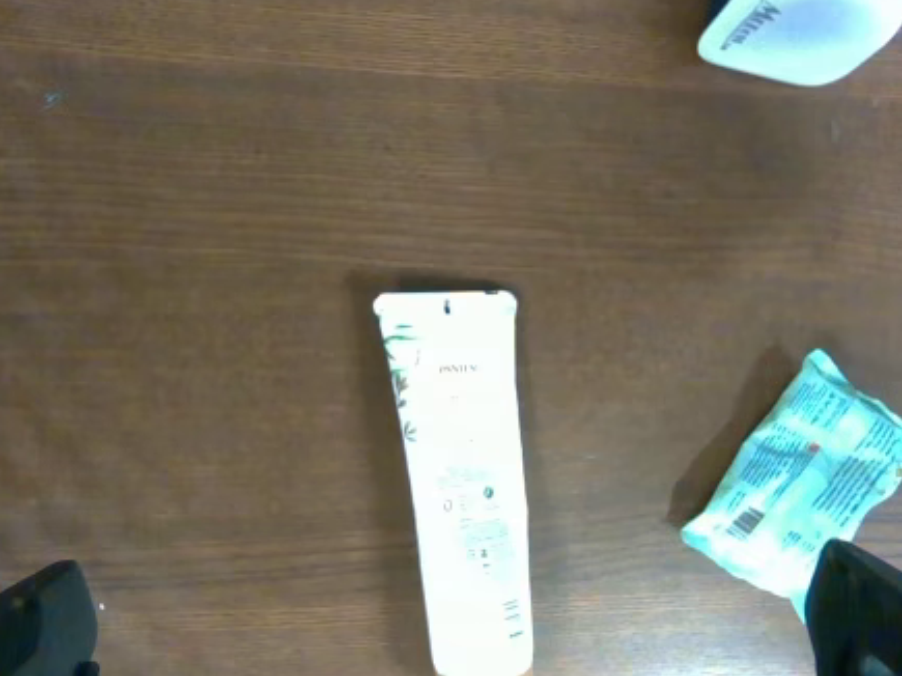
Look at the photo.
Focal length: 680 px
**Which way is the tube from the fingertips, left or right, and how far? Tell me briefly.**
Roughly 0.7 cm to the right.

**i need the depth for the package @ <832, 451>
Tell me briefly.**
35.5 cm from the camera.

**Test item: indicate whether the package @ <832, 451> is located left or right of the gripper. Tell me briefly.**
Looks like right.

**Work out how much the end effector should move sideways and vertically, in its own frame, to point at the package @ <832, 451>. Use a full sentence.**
Move the gripper 21.1 cm to the right and 12.9 cm down.

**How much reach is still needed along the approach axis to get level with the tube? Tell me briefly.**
24.2 cm.

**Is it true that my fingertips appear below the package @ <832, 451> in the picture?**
Yes.

